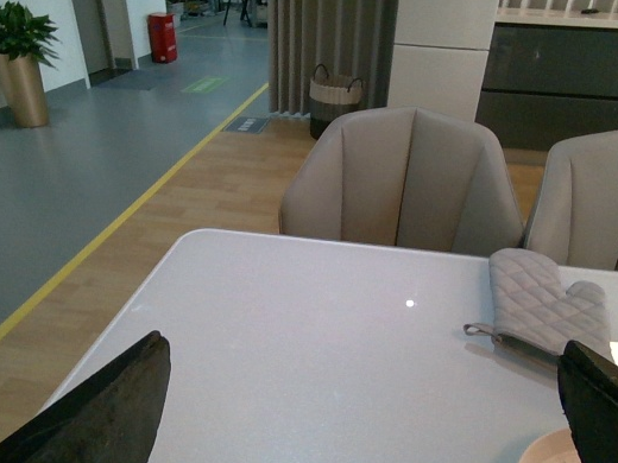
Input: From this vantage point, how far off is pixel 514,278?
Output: 691mm.
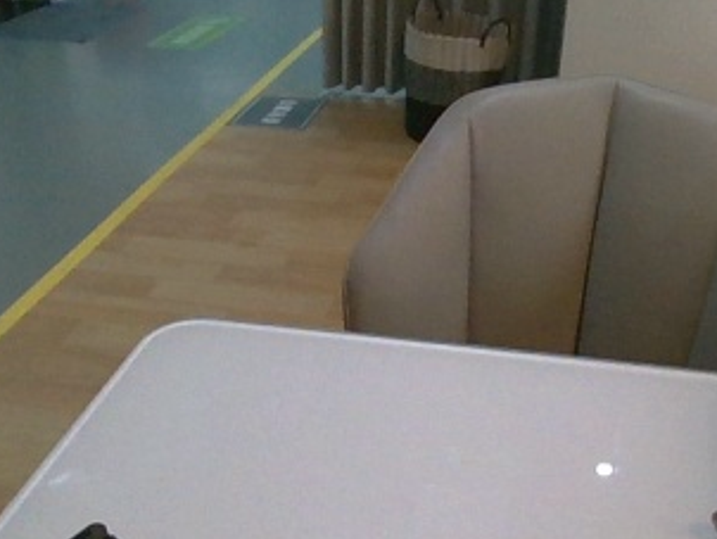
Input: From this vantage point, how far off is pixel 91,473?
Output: 680mm.
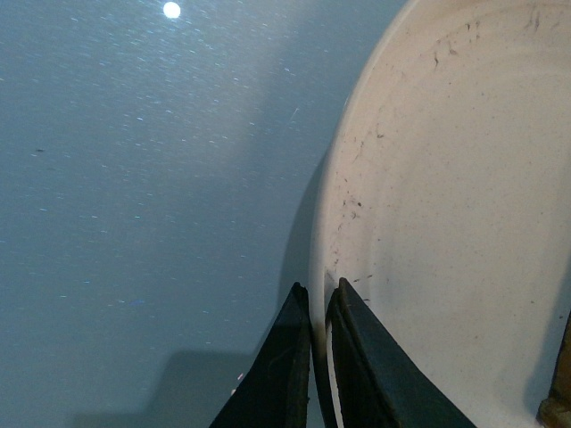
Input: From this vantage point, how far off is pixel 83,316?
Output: 104mm.
